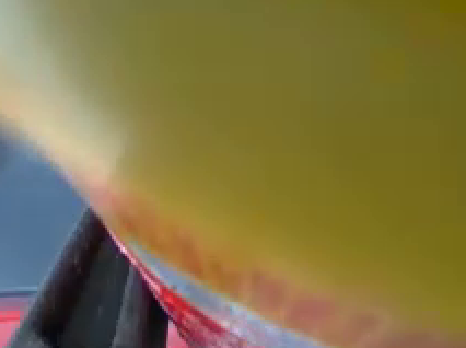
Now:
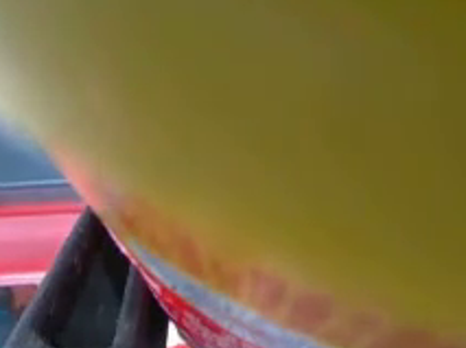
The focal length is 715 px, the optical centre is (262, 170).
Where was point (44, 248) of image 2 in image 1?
hidden
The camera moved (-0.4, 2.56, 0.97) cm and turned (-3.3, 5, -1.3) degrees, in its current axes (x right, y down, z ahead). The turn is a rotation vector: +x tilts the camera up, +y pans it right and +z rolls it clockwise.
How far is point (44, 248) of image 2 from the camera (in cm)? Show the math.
Match in image 1: hidden, so can't triangulate
Depth by eye ≈ 33.0 cm
